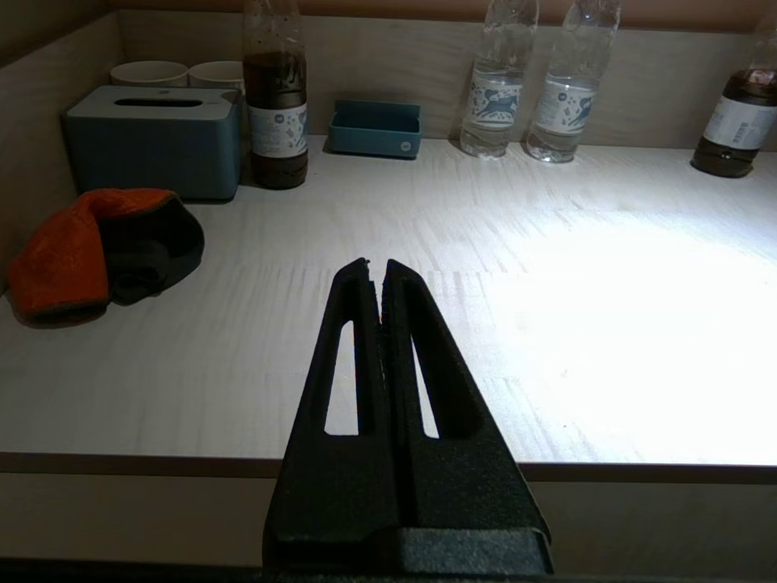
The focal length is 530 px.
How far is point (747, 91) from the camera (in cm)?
60.6
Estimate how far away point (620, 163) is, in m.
0.683
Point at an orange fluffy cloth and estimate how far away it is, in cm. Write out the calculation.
Location: (117, 245)
Opposite edges: (9, 284), (193, 217)
Size in the image = √((193 − 9)² + (284 − 217)²) = 196 px
Real size ≈ 15.4 cm
Depth = focal length × real size / size in the image = 530 × 15.4 / 196 = 41.6 cm
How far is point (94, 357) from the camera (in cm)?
37.1
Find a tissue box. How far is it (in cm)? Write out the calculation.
Location: (150, 134)
Opposite edges: (67, 141), (239, 145)
Size in the image = √((239 − 67)² + (145 − 141)²) = 172 px
Real size ≈ 16.4 cm
Depth = focal length × real size / size in the image = 530 × 16.4 / 172 = 50.5 cm
